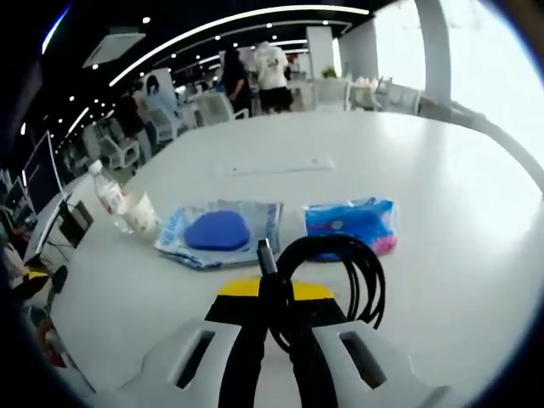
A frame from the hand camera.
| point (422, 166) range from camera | 1.1 ft |
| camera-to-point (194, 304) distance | 0.6 ft |
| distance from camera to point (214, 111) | 6.7 ft |
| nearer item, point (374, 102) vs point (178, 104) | point (374, 102) |
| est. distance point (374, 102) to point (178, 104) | 9.9 ft |
